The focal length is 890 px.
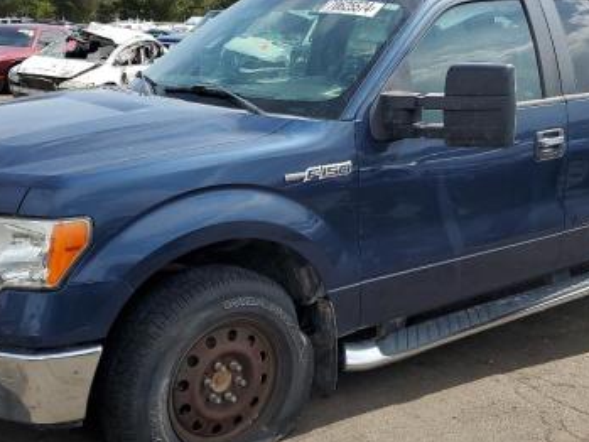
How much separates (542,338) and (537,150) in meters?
1.39

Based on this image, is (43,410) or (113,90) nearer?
(43,410)

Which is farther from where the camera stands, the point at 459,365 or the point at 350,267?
the point at 459,365

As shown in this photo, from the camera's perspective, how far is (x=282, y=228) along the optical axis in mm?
3450

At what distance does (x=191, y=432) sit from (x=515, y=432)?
1.48 metres

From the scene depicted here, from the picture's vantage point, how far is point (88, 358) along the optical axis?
3.11 metres

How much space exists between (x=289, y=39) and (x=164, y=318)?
1634 mm

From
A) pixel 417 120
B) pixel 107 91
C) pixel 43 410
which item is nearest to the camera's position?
pixel 43 410

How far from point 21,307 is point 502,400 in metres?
2.37

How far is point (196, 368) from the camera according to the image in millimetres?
3394

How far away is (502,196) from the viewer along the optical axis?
13.7ft

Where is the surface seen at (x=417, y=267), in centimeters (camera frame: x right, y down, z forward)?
(55, 21, 394)

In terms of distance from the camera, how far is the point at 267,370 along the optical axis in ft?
11.9

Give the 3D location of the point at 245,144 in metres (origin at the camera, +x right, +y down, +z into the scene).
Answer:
(-0.19, -0.29, 3.45)

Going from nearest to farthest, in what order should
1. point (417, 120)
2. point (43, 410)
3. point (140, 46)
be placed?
point (43, 410), point (417, 120), point (140, 46)

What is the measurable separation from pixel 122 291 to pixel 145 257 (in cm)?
14

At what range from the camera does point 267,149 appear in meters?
3.46

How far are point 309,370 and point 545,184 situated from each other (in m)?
1.56

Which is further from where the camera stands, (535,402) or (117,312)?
(535,402)

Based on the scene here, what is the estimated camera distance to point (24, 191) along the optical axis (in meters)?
3.04

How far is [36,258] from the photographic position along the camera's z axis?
302cm

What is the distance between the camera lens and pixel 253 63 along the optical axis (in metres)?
4.22

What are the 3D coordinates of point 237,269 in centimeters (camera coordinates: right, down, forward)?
(-22, 19, 347)
